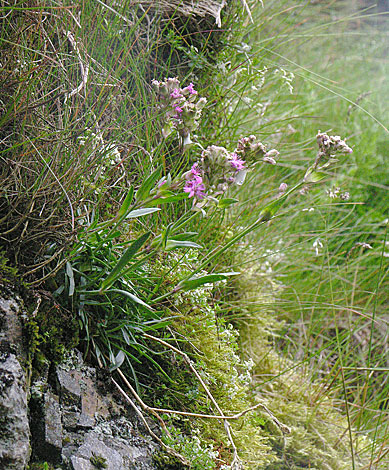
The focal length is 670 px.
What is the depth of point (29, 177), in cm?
48.6
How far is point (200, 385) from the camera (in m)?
0.53
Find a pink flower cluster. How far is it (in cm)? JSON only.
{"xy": [178, 107], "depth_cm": 49.1}
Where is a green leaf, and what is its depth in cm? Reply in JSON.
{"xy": [204, 280], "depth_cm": 46.9}
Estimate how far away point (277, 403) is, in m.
0.63
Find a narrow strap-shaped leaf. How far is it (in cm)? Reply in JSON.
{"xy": [124, 261], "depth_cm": 45.5}
